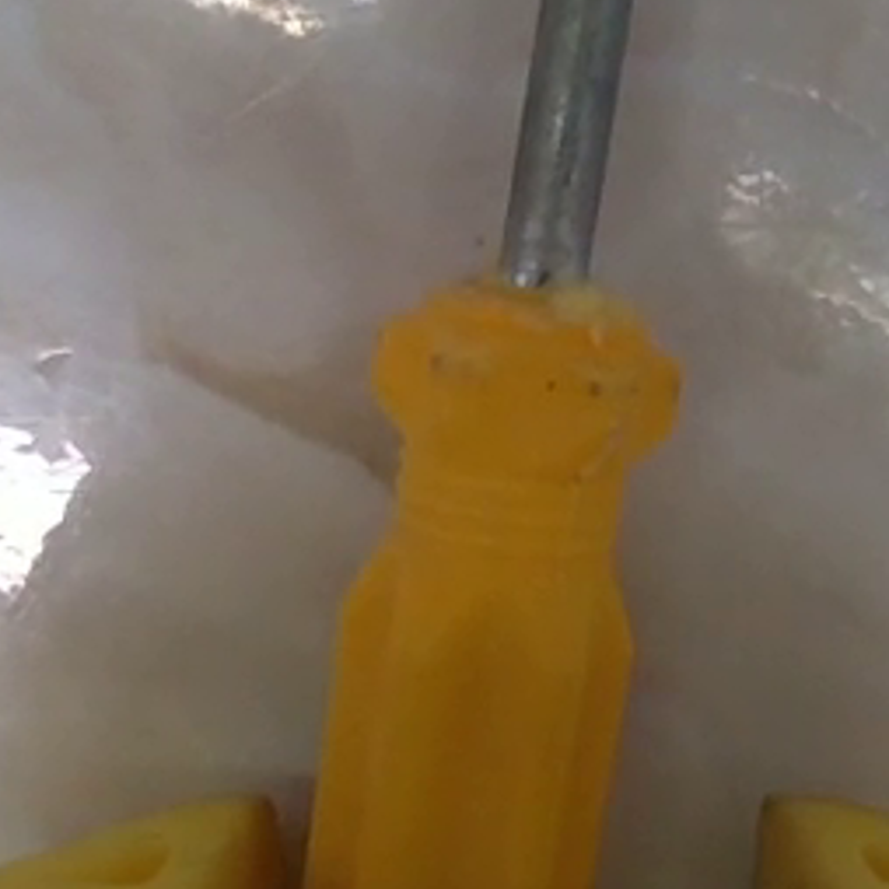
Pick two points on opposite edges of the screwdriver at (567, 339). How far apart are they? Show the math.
Physical size ≈ 1.5 cm
Edge pixels: (403, 316), (663, 353)
Size in the image = √((663 − 403)² + (353 − 316)²) = 263 px
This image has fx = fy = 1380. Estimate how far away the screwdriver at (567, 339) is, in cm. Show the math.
Distance = focal length × physical size / size in the image = 1380 × 1.5 / 263 = 7.9 cm
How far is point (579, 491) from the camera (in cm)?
7.6
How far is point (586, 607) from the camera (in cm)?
7.7
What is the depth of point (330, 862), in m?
0.080
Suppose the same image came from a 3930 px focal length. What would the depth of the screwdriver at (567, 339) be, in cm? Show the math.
Distance = focal length × physical size / size in the image = 3930 × 1.5 / 263 = 22.4 cm
